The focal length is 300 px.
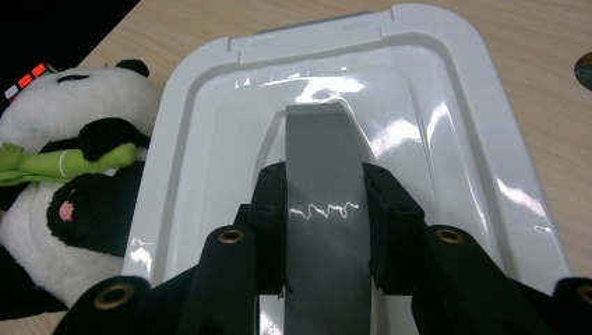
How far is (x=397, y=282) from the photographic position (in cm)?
7.9

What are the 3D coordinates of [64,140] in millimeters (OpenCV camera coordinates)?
(-178, -21, 232)

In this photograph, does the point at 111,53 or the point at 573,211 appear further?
the point at 111,53

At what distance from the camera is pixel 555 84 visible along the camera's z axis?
262 millimetres

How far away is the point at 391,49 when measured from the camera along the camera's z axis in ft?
0.61

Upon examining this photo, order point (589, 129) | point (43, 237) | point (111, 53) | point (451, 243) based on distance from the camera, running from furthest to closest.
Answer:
1. point (111, 53)
2. point (589, 129)
3. point (43, 237)
4. point (451, 243)

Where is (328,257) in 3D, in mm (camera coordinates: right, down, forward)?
(9, 25, 86)

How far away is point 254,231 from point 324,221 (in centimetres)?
2.4

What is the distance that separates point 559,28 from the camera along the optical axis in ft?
0.93

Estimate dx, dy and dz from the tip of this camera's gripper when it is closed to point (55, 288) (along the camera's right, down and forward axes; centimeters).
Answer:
(-17.1, 7.5, 9.1)

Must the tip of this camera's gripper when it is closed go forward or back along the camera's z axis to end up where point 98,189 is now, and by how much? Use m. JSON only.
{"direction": "forward", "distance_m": 0.058}

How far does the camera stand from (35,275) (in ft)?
0.65

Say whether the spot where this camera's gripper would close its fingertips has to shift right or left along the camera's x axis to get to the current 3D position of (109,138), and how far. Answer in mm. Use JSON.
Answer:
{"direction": "left", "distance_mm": 136}

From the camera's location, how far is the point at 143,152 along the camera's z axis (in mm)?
220

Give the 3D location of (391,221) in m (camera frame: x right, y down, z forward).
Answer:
(0.023, 0.013, 0.074)

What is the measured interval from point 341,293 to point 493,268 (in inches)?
1.53

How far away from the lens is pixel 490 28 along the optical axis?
11.72 inches

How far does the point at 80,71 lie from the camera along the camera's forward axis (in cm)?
26.9

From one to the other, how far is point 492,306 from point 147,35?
0.48 meters

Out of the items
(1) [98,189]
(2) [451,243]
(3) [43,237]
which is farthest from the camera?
(3) [43,237]

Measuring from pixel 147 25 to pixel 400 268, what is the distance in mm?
471

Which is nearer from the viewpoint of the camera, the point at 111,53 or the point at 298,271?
the point at 298,271

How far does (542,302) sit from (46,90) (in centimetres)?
31.6

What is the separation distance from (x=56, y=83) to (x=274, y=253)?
27.5 centimetres

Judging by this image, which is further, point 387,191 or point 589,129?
point 589,129

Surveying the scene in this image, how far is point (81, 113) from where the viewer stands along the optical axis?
0.23 metres

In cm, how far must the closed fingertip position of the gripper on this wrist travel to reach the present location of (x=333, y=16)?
30.0
